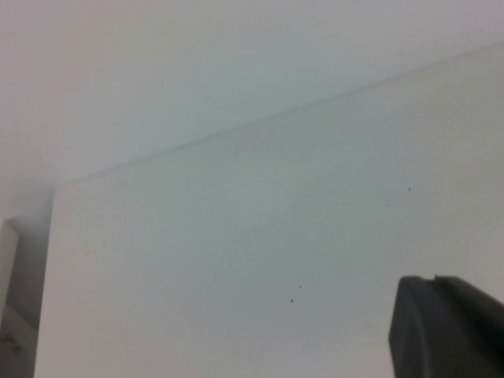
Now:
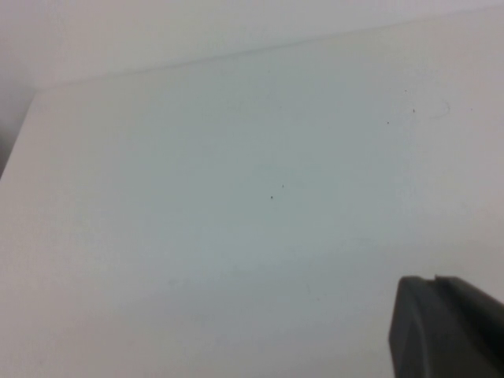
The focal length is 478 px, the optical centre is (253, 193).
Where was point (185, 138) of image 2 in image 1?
[205, 241]
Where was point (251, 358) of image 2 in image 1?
out of view
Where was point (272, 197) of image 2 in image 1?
[297, 306]
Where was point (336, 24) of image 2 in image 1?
[325, 95]
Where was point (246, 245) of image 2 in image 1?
[282, 364]
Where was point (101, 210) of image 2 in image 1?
[142, 333]
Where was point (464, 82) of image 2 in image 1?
[454, 155]
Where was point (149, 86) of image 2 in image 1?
[159, 178]
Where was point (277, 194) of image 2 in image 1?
[301, 301]
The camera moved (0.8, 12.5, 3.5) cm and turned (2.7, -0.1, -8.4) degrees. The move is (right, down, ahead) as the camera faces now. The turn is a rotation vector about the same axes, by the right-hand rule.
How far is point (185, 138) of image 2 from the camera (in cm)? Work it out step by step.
In image 1: (205, 241)
Lens distortion: small
With the camera's turn undone = (205, 241) rotated by (-2.7, 0.1, 8.4) degrees = (197, 256)
Parallax in y = 256 - 138 = 118 px
Pixels from centre = 256 - 193 = 63 px
Depth = (focal length · move down - pixels from centre · move ahead) / parallax = (478 · 12.5 - 63 · 3.5) / 118 = (5975 - 220.5) / 118 = 5754.5 / 118 = 48.8 cm
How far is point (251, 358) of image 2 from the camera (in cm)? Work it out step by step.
In image 1: out of view, so can't triangulate
Estimated depth ≈ 28.9 cm
